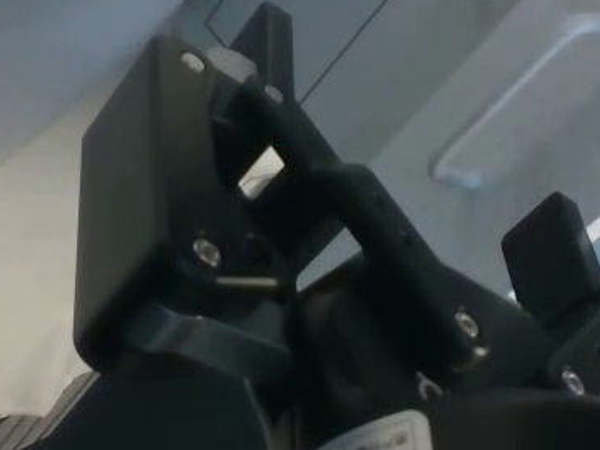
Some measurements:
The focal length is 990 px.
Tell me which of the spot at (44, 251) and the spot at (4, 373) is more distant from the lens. the spot at (4, 373)
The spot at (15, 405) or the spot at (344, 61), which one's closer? the spot at (344, 61)
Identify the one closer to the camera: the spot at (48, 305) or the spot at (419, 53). the spot at (419, 53)
